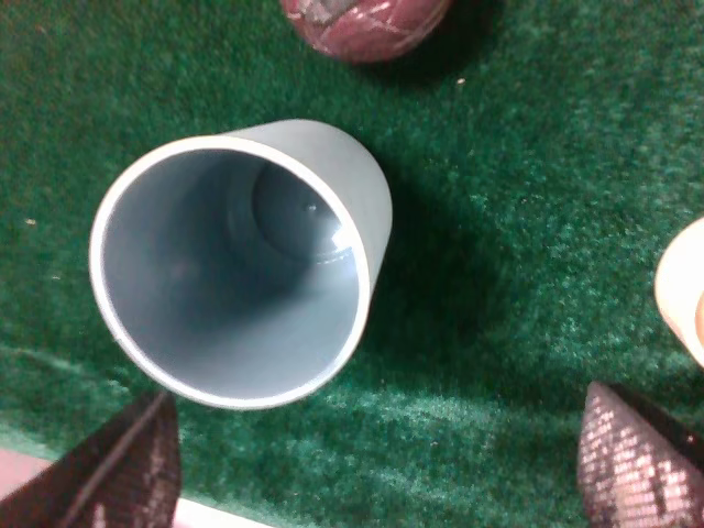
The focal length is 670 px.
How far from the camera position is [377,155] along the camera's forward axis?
0.258 meters

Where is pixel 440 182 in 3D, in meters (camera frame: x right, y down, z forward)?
(0.033, -0.032, 0.258)

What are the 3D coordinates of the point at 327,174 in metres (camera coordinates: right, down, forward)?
(-0.007, -0.023, 0.170)

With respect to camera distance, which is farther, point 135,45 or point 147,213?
point 135,45

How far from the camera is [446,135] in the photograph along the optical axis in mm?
252

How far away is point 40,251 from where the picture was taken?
0.291m

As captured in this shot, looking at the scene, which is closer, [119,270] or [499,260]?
[119,270]

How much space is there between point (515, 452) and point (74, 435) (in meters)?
0.203

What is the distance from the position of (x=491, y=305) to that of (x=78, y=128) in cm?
18.0

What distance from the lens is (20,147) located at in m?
0.277

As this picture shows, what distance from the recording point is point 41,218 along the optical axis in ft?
0.938

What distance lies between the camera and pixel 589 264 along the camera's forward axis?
0.260 meters

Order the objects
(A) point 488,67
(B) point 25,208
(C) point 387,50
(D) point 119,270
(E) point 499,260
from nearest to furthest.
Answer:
1. (D) point 119,270
2. (C) point 387,50
3. (A) point 488,67
4. (E) point 499,260
5. (B) point 25,208

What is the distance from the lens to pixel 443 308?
10.80 inches

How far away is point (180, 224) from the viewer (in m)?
0.213

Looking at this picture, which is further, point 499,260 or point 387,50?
point 499,260

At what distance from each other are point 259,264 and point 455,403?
10.2 centimetres

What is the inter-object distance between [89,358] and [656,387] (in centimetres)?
24.3

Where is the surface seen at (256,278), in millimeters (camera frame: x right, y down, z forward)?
(-38, 5, 259)

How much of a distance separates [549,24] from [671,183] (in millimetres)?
73

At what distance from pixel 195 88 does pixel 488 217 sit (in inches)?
4.87

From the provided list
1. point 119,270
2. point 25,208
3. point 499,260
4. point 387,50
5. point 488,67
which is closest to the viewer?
point 119,270

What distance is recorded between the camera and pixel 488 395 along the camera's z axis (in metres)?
0.283
